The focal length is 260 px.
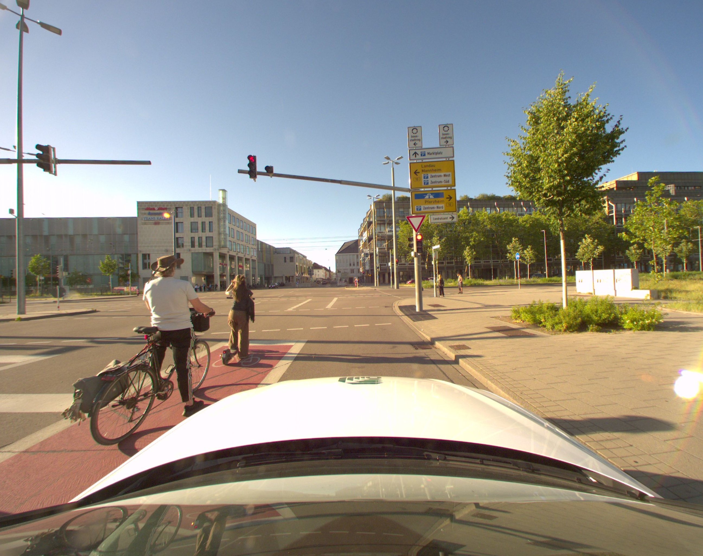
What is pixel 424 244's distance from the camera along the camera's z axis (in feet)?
207

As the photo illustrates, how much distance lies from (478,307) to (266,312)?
9.44m

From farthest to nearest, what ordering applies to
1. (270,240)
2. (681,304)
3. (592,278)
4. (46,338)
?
(270,240) → (592,278) → (681,304) → (46,338)

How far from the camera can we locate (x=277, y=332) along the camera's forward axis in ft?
24.4

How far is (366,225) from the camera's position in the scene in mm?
69728

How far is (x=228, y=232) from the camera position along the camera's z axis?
68307 mm

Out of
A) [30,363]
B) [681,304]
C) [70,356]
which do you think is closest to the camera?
[30,363]

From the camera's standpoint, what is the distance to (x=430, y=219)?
11.1 m

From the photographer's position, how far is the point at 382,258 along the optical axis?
238ft

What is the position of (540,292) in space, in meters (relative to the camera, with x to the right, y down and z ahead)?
(12.24, 1.06, 17.52)

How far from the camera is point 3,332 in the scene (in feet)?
26.7

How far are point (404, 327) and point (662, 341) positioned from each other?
523 cm

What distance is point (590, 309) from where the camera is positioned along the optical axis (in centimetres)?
649

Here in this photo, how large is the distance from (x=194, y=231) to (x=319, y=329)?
66661 millimetres

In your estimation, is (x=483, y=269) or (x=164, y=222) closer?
(x=164, y=222)

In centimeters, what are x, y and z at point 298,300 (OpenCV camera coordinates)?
(-402, 168, 1825)

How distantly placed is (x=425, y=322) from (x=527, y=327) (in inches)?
109

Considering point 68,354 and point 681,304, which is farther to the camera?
point 681,304

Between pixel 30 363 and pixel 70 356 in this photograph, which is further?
pixel 70 356

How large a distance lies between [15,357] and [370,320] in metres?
8.38

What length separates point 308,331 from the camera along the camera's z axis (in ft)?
24.6

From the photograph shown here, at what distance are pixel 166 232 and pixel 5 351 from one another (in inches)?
2627

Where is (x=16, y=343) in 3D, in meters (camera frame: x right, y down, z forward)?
(-8.46, 1.64, 6.55)
